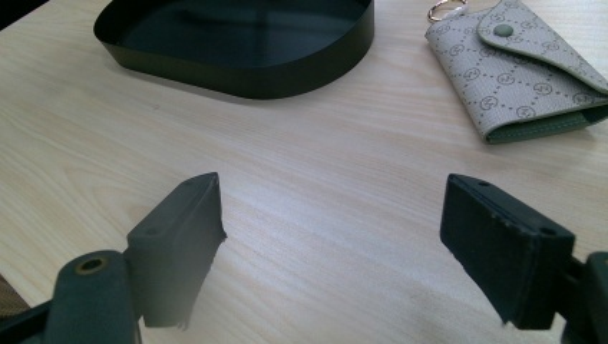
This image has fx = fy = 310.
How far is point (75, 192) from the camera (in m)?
0.221
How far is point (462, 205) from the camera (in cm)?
8.8
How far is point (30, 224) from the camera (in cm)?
21.2
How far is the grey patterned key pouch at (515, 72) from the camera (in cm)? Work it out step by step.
Actual size: about 6.3 cm
Endpoints: (464, 102), (567, 43)
Size in the image = sqrt((567 - 464)^2 + (102 - 43)^2) = 119 px
Depth = focal length * actual size / size in the image = 310 * 6.3 / 119 = 16.4 cm
